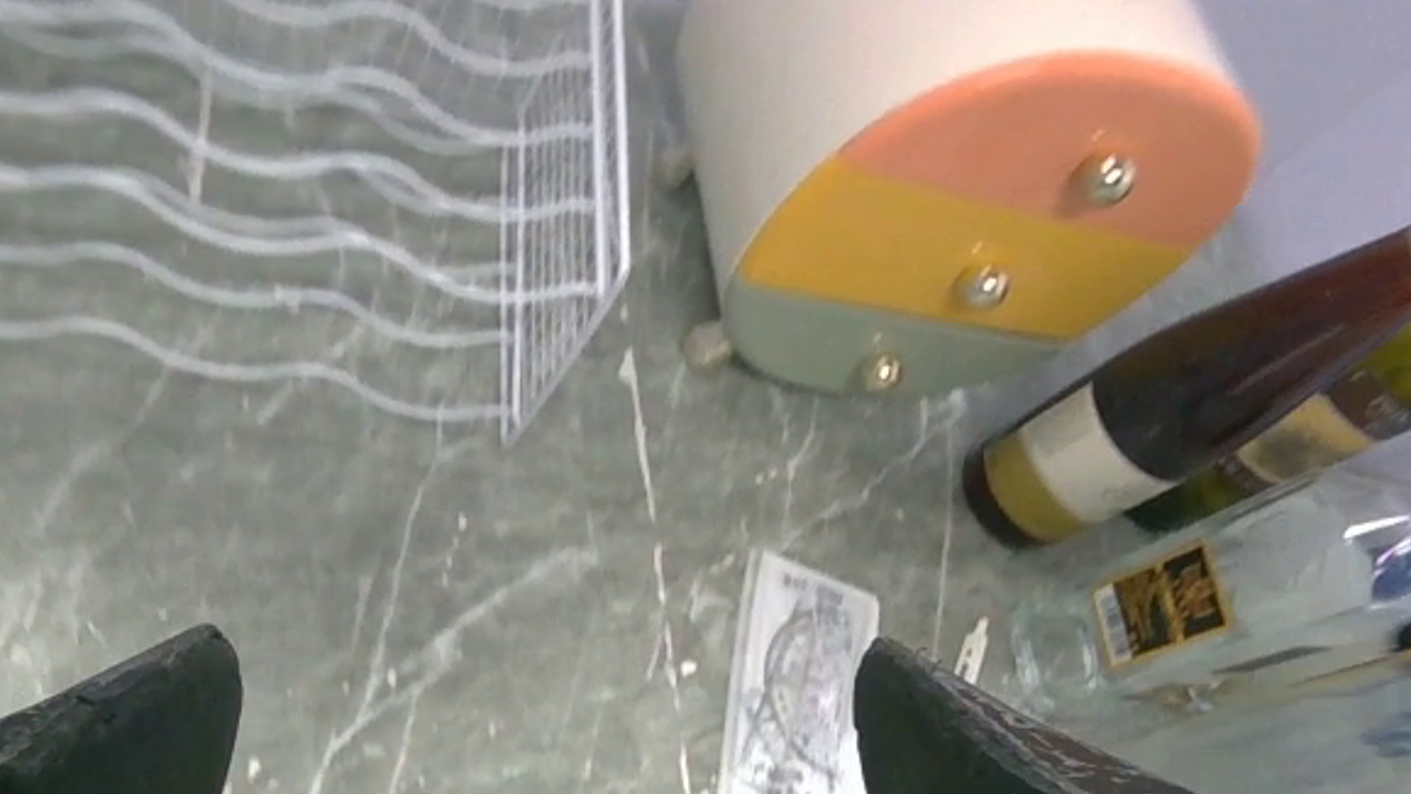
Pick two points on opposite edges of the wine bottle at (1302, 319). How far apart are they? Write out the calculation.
Real span ~ 5.2 cm
Edges: (1279, 279), (1335, 377)
Span in the image = sqrt((1335 - 1279)**2 + (377 - 279)**2) = 113 px
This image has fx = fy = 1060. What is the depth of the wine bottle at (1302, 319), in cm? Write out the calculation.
Depth = focal length * real span / span in the image = 1060 * 5.2 / 113 = 48.8 cm
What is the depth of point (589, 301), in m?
0.43
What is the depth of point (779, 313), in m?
0.51
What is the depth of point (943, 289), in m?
0.51
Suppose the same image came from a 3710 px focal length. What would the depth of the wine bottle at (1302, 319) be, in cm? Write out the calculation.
Depth = focal length * real span / span in the image = 3710 * 5.2 / 113 = 170.7 cm
